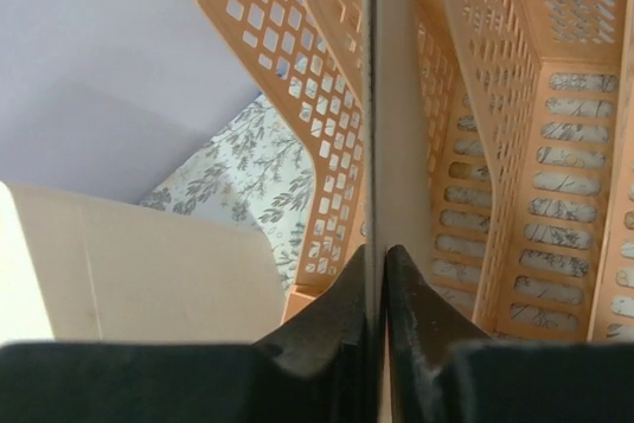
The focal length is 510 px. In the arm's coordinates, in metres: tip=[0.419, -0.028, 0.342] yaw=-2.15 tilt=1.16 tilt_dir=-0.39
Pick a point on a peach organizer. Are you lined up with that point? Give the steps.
Peach organizer: at (587, 98)
Where the gripper would land if it went straight down: (538, 299)
Gap right in the image ≈ 0.058 m
Gap up in the image ≈ 0.175 m
Image right, in the arm's axes = (cos(yaw), sin(yaw)) = (cos(-2.15), sin(-2.15)) = (-0.547, -0.837)
Image up, in the arm's axes = (-sin(yaw), cos(yaw)) = (0.837, -0.547)
Move = gap right × image right + gap up × image up = 0.058 × (-0.547, -0.837) + 0.175 × (0.837, -0.547) = (0.115, -0.144) m
New position = tip + move = (0.419, -0.028) + (0.115, -0.144) = (0.534, -0.172) m
Length of the move = √(0.115² + (-0.144)²) = 0.184 m
Lined up (within 0.02 m)? 0.184 ≥ 0.02, so no
